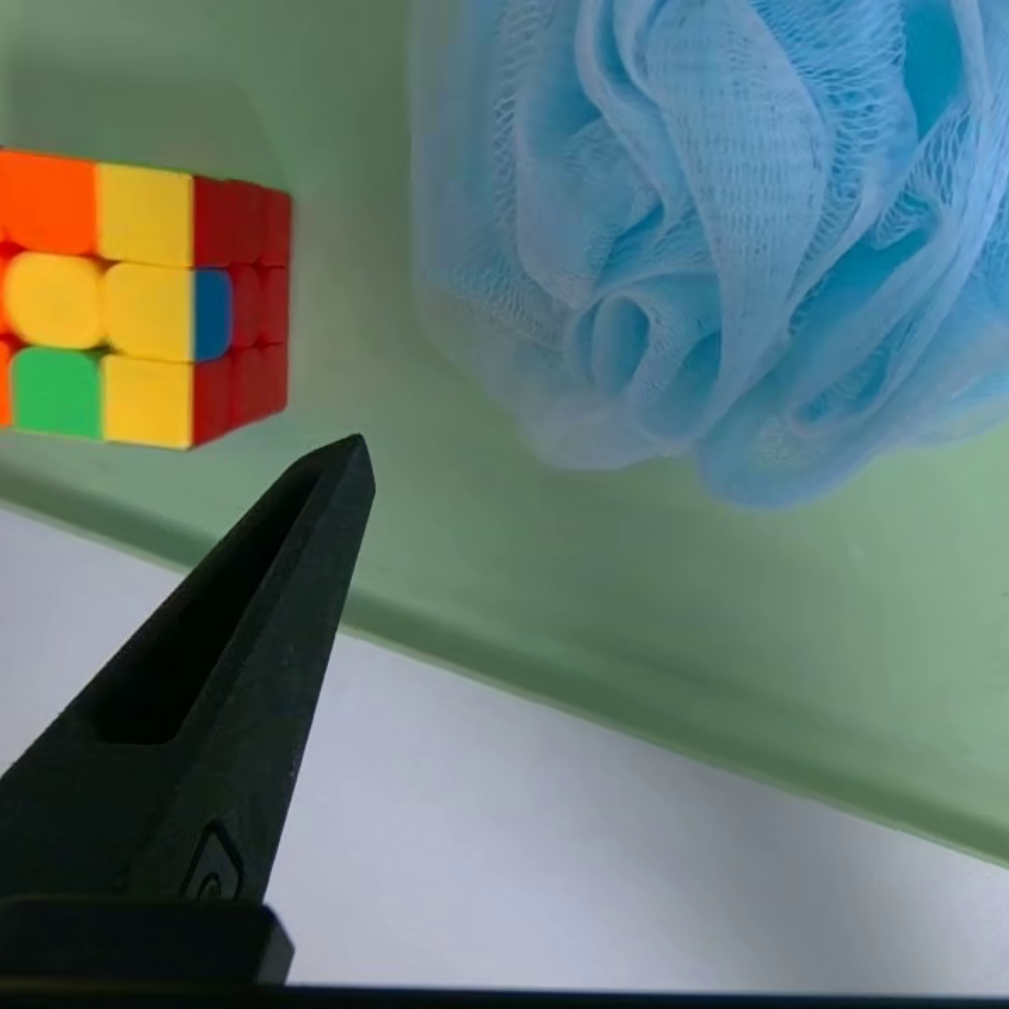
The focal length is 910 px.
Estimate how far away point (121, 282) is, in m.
0.18
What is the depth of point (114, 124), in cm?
22.2
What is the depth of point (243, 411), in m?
0.21
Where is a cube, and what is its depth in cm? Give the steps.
Location: (101, 282)
Opposite edges: (72, 436), (107, 164)
Apparent span = √((107 - 72)² + (436 - 164)²) = 274 px
Real span ≈ 5.4 cm
Distance from the camera = focal length · real span / apparent span = 910 · 5.4 / 274 = 17.9 cm
